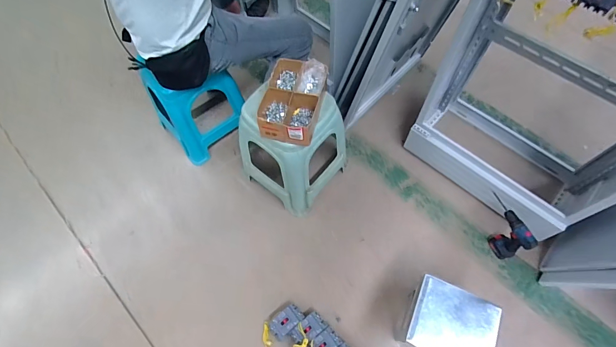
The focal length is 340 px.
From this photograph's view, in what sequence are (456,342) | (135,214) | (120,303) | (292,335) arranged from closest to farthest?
(456,342)
(292,335)
(120,303)
(135,214)

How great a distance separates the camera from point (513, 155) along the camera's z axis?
1.619 metres

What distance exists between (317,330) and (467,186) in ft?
2.822

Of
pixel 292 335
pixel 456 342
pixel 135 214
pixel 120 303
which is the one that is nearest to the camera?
pixel 456 342

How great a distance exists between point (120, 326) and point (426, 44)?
6.137 feet

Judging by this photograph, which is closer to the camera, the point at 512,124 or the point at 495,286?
the point at 495,286

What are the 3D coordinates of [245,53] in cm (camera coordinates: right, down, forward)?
(-23.6, -45.3, 126.6)

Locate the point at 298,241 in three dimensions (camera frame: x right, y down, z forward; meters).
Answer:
(-0.039, 0.291, 1.437)

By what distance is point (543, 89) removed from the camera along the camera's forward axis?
66.87 inches

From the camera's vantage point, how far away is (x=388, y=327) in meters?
1.291

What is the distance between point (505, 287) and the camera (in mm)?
1264

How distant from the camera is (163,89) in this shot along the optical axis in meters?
1.310

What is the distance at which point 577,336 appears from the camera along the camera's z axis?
126.3cm

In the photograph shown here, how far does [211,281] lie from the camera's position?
1.412 metres

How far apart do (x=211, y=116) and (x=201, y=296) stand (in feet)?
2.948

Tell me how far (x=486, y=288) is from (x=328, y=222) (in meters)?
0.656

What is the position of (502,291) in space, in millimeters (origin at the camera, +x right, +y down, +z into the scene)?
(725, 438, 1250)

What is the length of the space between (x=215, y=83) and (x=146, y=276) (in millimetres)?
861

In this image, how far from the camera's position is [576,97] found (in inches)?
62.70

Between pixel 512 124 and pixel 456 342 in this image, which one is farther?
pixel 512 124

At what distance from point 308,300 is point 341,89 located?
3.015ft

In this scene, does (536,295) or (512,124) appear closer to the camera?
(536,295)

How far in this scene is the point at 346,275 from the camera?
138.6cm
